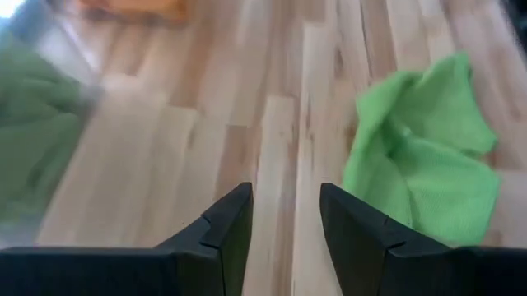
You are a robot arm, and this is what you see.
The green cloth at <39, 93>: does the gripper go up or down in its camera picture to point straight at it?
Options: up | down
up
How far forward until the jaws are level with the green cloth at <39, 93>?
Options: 10.3 cm | 16.3 cm
16.3 cm
The gripper needs to line up with the green microfiber towel at <416, 173>; what side-to-side move does that take?
Options: left: 15.2 cm | right: 15.2 cm
right: 15.2 cm
what sideways move puts the gripper in line with the green cloth at <39, 93>?
Options: right: 23.0 cm | left: 23.0 cm
left: 23.0 cm
Distance the end effector must still advance to draw level with the green microfiber towel at <416, 173>?
Options: 27.4 cm | 16.4 cm
16.4 cm
